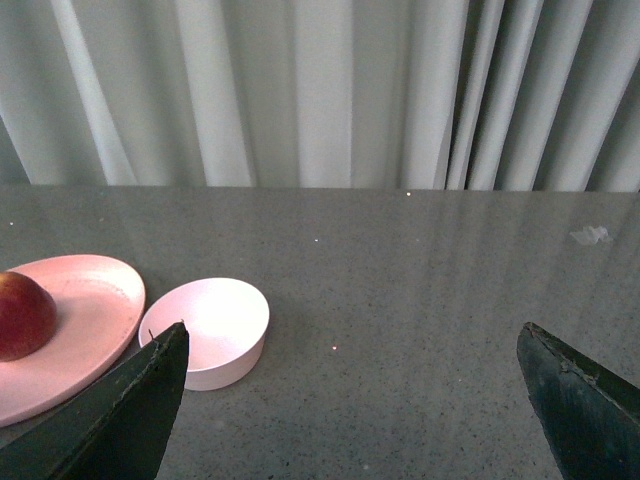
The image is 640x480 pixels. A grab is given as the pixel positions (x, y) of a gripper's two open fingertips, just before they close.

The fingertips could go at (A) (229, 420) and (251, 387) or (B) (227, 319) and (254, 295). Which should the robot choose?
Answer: B

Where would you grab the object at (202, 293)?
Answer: [[234, 328], [268, 299]]

